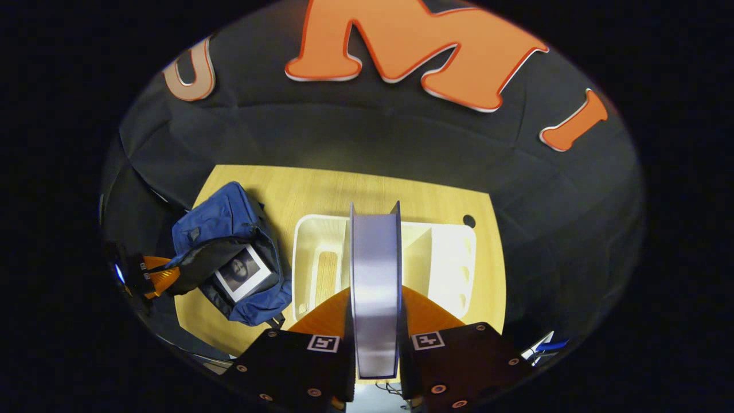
From where the picture was taken, point (215, 206) is about 396 millimetres away.
A string stretched from point (426, 86) to point (428, 100) would measure 39 millimetres.
The 3D distance between point (338, 228) and point (240, 207) comes to 279 millimetres.
